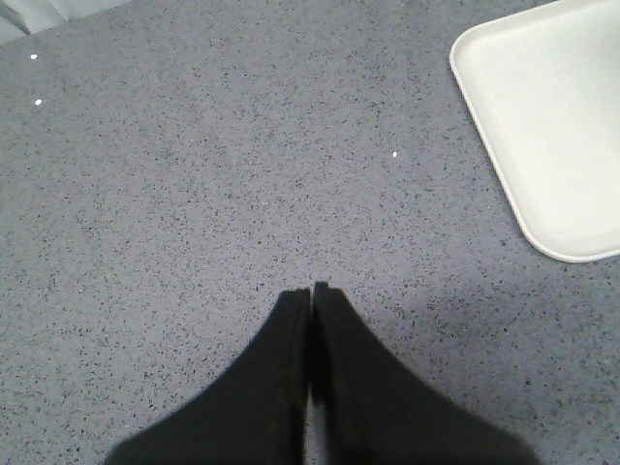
Is the spot at [186, 392] less than 0.15 meters from the camera?
nope
Give me the range from the camera to the spot at [11, 124].
0.518 meters
What distance separates the spot at [37, 76] from the camera?
0.543 meters
Hey, which is nearer the camera, the spot at [49, 397] or the spot at [355, 87]?
the spot at [49, 397]
What distance is the spot at [401, 283] from the camera at?
0.341 meters
